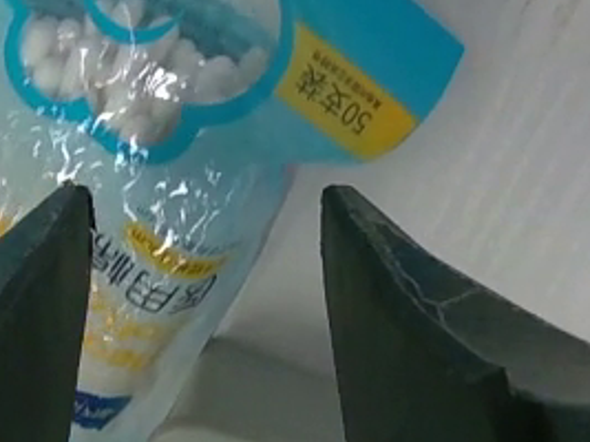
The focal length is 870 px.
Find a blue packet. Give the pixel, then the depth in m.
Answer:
(149, 146), 0.161 m

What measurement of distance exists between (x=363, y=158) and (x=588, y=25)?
0.05m

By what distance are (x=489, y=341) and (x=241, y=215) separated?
0.09 meters

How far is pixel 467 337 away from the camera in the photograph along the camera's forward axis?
0.09 meters

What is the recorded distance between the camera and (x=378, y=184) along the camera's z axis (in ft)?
0.62

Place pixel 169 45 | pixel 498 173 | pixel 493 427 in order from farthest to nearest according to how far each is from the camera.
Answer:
pixel 498 173
pixel 169 45
pixel 493 427

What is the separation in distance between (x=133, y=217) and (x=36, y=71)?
0.03 meters

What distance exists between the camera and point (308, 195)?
0.19 metres

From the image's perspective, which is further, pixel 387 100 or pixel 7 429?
pixel 387 100

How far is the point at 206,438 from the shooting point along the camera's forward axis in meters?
0.18

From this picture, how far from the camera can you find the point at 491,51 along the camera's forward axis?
174 mm

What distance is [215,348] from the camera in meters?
0.21

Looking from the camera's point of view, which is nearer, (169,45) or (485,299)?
(485,299)

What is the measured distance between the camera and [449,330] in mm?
88

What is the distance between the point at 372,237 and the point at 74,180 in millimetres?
76

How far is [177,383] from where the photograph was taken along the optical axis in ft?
0.66

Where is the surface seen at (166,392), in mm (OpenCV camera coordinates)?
(-30, 38, 201)

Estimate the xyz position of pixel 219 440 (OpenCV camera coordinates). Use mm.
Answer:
(-16, 45, 185)
